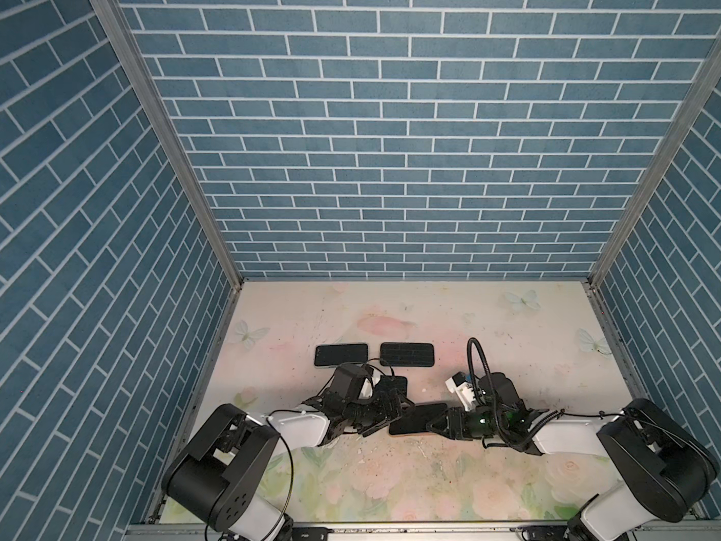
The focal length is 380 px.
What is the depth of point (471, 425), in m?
0.795
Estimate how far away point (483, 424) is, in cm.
78.0
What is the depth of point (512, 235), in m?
1.138
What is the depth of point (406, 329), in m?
1.115
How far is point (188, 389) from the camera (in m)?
1.007
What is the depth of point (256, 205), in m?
1.062
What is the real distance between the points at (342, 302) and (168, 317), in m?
0.466
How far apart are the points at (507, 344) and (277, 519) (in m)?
0.728
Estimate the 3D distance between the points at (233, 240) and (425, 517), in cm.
93.6
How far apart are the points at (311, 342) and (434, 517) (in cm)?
55.9
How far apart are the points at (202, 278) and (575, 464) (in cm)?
108.3
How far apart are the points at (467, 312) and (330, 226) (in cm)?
48.7
